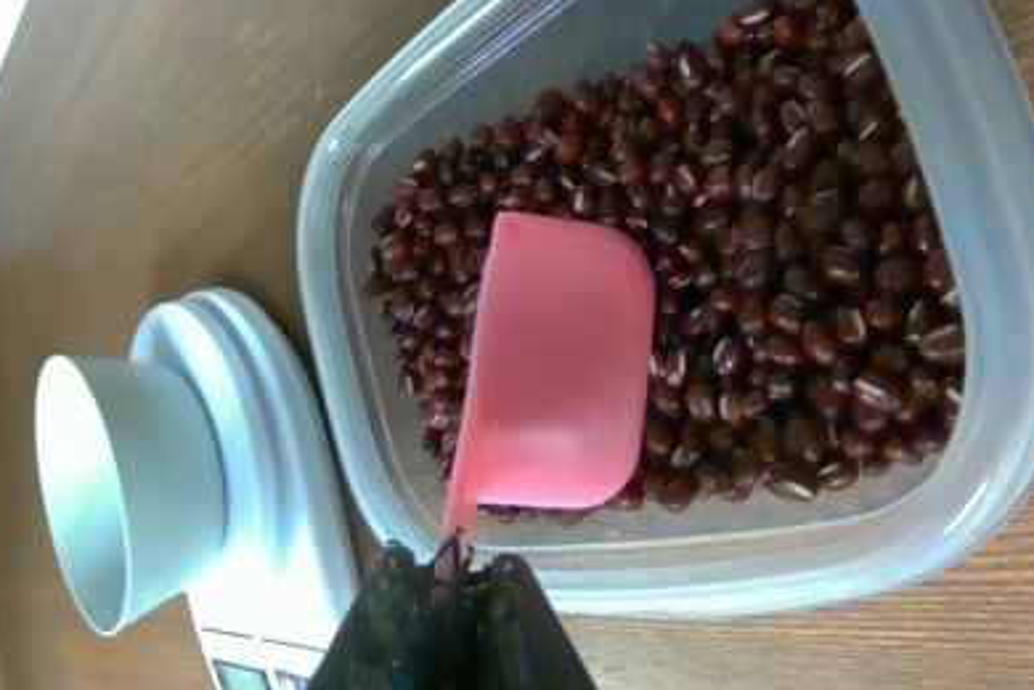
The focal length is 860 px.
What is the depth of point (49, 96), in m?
0.629
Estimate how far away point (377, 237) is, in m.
0.223
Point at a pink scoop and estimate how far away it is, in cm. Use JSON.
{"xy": [558, 388], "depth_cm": 10.9}
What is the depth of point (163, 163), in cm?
47.7
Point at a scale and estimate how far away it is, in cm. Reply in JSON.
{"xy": [274, 587], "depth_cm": 37.4}
